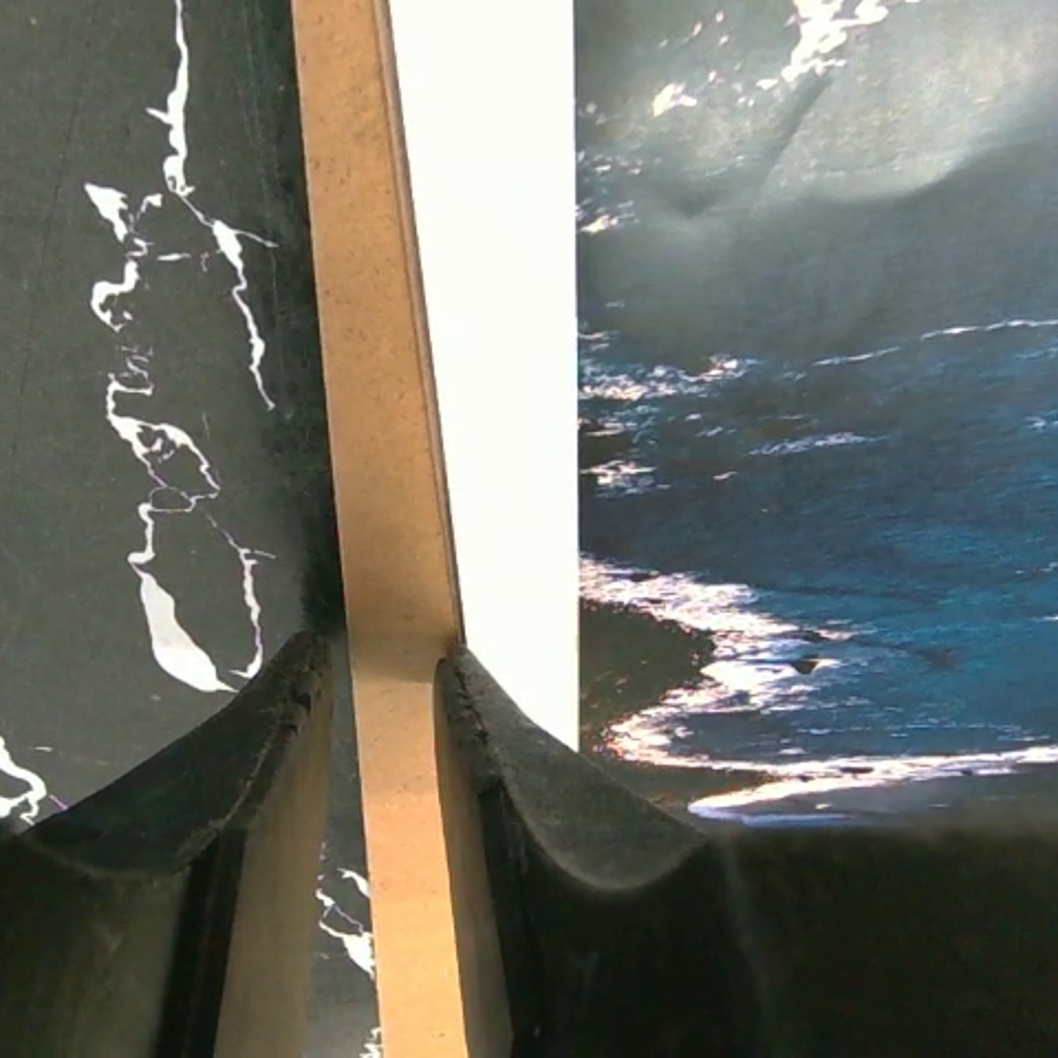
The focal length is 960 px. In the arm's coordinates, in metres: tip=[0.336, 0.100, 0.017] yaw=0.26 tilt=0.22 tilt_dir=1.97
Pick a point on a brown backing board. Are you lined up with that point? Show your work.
Brown backing board: at (375, 353)
Spot straight below the gripper: (378, 652)
Offset right in the picture ≈ 0.000 m
Offset up in the picture ≈ 0.052 m
Picture right, in the arm's axes = (cos(yaw), sin(yaw)) = (cos(0.26), sin(0.26)) = (0.966, 0.257)
Picture up, in the arm's axes = (-sin(yaw), cos(yaw)) = (-0.257, 0.966)
Move = offset right × picture right + offset up × picture up = 0.000 × (0.966, 0.257) + 0.052 × (-0.257, 0.966) = (-0.013, 0.050) m
Goal = tip + move = (0.336, 0.100) + (-0.013, 0.050) = (0.323, 0.150) m
Distance to move = √((-0.013)² + 0.050²) = 0.052 m
Lined up (within 0.02 m)? 0.052 ≥ 0.02, so no
